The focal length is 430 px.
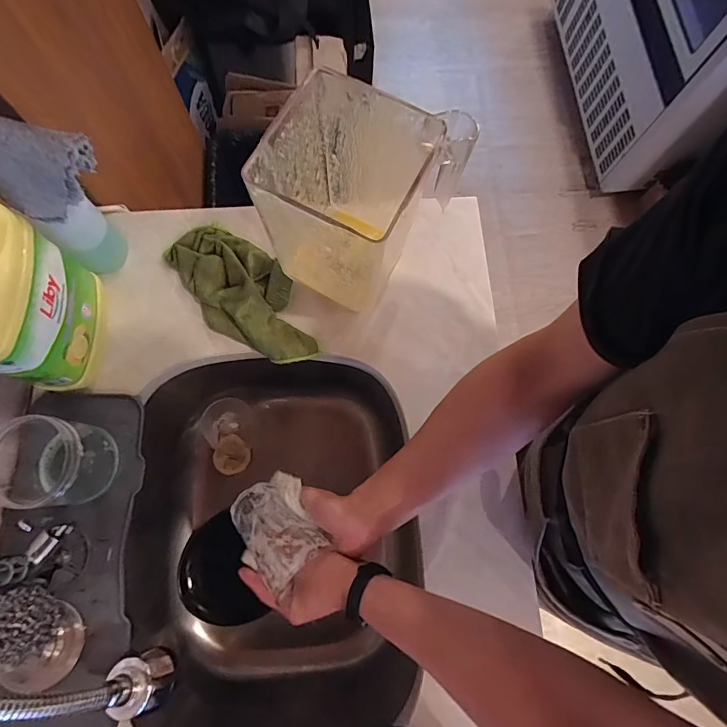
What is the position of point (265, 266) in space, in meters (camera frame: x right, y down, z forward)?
(-0.130, -0.128, 0.559)

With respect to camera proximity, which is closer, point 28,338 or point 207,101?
point 28,338

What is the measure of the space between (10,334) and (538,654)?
53.5cm

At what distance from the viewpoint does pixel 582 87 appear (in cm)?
161.1

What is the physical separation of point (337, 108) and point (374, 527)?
43.6 cm

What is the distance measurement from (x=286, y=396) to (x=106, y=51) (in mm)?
576

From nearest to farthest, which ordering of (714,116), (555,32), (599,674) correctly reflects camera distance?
1. (599,674)
2. (714,116)
3. (555,32)

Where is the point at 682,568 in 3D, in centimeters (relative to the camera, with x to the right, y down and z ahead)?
(16.3, 10.5, 22.2)

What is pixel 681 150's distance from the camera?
1414 mm

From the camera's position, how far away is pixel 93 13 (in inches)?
23.21

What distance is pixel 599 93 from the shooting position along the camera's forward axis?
153.2cm

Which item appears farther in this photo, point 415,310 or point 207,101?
point 207,101

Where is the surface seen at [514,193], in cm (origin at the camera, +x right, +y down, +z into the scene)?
(58.2, -65.7, 166.1)

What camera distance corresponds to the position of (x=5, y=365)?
1.295 ft

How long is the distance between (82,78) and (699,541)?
0.774m

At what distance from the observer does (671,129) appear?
1.311 meters

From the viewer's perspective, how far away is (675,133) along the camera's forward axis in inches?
52.63

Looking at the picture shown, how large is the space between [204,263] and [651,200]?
1620mm

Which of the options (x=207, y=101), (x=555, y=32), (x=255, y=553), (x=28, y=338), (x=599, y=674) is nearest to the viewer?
(x=599, y=674)

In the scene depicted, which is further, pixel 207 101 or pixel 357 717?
pixel 207 101

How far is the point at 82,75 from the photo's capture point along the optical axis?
549 millimetres

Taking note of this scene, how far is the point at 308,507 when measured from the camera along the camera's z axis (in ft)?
1.639

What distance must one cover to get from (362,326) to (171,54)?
34.27 inches
